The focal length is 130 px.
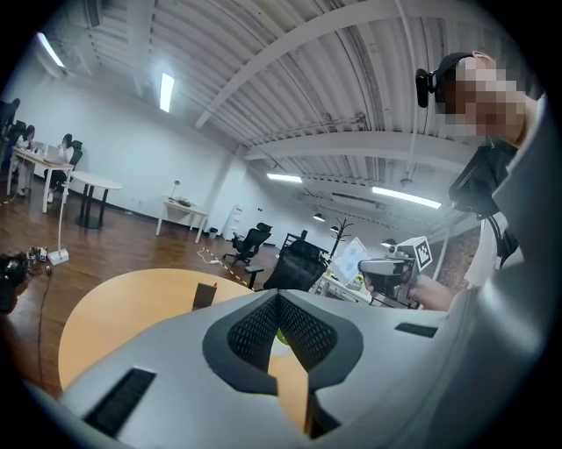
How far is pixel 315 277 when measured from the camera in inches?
49.52

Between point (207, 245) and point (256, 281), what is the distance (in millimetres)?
1555

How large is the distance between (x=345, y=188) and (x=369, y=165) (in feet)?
4.40

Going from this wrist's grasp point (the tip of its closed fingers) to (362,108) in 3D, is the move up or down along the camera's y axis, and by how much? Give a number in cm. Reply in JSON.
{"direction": "up", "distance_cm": 155.1}

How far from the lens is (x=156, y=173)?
250.2 centimetres

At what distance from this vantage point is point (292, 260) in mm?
1405

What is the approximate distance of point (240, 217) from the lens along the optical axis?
170.37 inches

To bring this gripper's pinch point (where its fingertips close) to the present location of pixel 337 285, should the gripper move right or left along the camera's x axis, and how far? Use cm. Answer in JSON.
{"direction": "right", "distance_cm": 86.8}

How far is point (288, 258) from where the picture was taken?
1.44 meters

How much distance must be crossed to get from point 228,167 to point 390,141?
3956 mm

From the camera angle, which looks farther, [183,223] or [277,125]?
[183,223]

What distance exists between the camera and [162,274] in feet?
1.91

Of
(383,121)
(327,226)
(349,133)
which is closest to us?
(383,121)

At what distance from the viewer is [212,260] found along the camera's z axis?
248.9 cm

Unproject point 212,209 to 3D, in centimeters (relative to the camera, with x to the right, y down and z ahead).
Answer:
(-186.8, -32.2, 365.0)

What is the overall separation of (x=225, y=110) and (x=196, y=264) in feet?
10.63

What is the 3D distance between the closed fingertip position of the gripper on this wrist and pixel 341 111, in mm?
2328

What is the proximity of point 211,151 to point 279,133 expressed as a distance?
203.0 cm

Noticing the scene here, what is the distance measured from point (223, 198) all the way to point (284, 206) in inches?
119.38

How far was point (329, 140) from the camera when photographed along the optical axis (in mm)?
1981

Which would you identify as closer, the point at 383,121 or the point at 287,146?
the point at 383,121

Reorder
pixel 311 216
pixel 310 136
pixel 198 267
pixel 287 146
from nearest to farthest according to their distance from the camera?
pixel 198 267, pixel 310 136, pixel 287 146, pixel 311 216

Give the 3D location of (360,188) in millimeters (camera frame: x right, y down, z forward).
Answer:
(2388, -893, 3369)

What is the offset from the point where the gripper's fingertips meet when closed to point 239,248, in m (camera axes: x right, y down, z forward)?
(-0.781, 0.535, 2.526)

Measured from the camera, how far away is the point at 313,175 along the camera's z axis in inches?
163.07

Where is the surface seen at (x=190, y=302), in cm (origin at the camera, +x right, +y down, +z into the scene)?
(-41.1, 39.9, 50.8)
